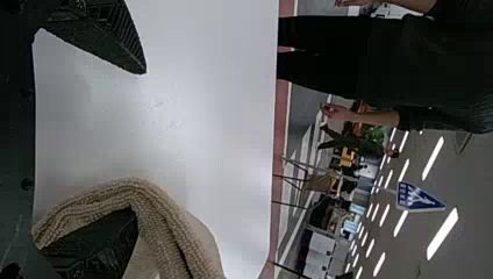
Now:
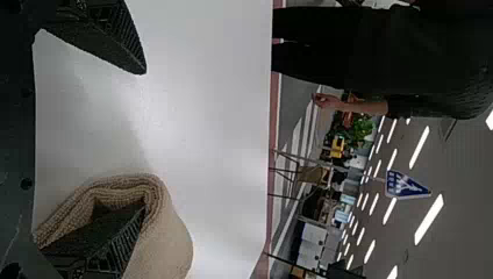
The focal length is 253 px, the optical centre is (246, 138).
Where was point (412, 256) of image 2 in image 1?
[424, 271]
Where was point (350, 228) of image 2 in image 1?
[359, 239]
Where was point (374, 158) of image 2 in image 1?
[386, 168]
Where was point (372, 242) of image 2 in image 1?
[382, 254]
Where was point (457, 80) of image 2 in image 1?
[473, 93]
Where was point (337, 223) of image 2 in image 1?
[346, 234]
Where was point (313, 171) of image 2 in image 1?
[322, 180]
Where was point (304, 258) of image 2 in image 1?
[310, 268]
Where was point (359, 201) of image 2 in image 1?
[369, 212]
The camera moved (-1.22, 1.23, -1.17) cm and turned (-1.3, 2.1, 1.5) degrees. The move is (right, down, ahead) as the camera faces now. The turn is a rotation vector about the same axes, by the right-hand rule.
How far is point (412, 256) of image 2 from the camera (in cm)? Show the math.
Same point in image 1: (424, 271)
Lens distortion: small
Without the rotation = (424, 271) rotated by (1.3, -2.1, -1.5) degrees = (412, 256)
Shift in x = 412 - 412 = 0 px, too small to triangulate
Depth by eye ≈ 467.0 cm
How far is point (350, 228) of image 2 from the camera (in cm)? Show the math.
Same point in image 1: (359, 239)
Lens distortion: small
Without the rotation = (359, 239) rotated by (1.3, -2.1, -1.5) degrees = (350, 228)
Shift in x = 350 - 350 = 0 px, too small to triangulate
Depth by eye ≈ 754.5 cm
